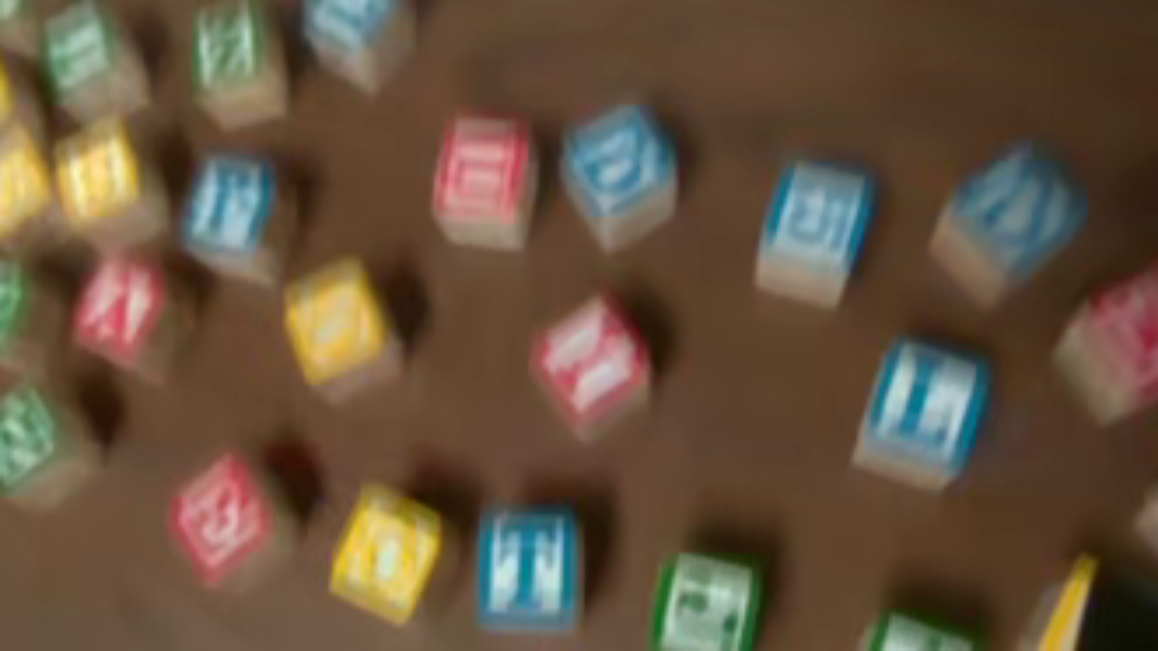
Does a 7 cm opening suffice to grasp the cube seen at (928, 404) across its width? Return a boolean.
True

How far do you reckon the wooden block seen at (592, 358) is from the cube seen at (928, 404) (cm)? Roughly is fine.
Approx. 11 cm.

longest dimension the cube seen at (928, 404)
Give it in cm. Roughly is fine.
Approx. 4 cm.

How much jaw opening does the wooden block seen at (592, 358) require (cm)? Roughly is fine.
Approx. 3 cm.

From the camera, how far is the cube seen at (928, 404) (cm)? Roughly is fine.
Approx. 35 cm.

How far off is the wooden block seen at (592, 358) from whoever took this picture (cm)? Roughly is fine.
Approx. 38 cm.

